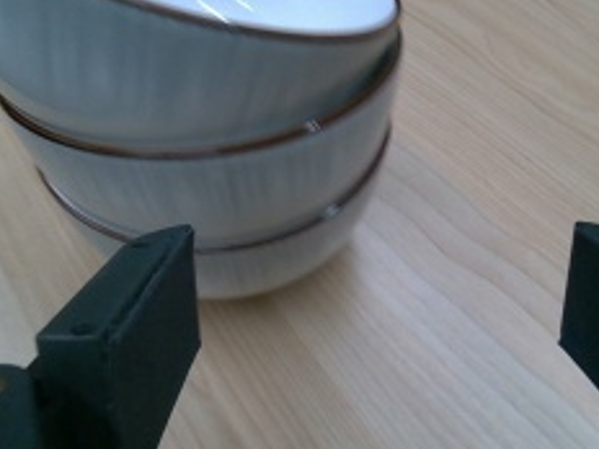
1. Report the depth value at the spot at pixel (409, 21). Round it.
32 cm
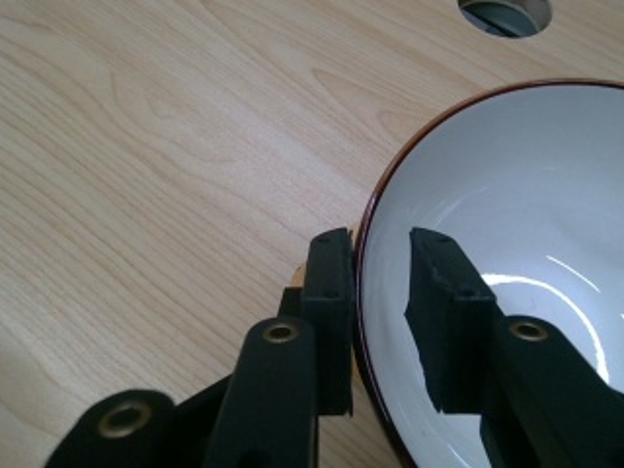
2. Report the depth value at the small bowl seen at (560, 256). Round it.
14 cm
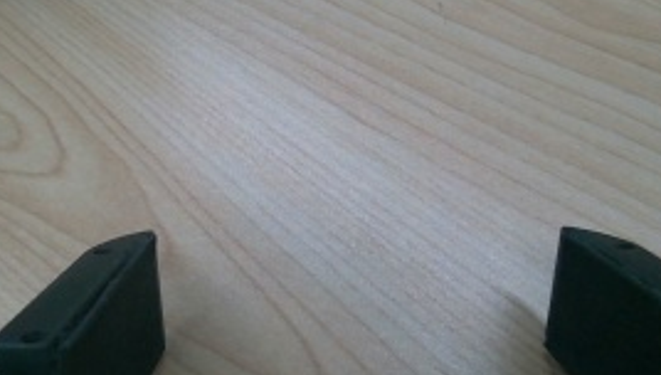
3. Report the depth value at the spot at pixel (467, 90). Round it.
14 cm
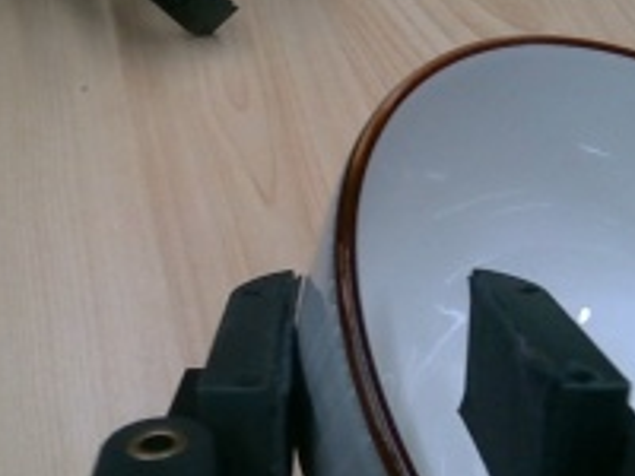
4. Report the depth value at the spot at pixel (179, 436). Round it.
7 cm
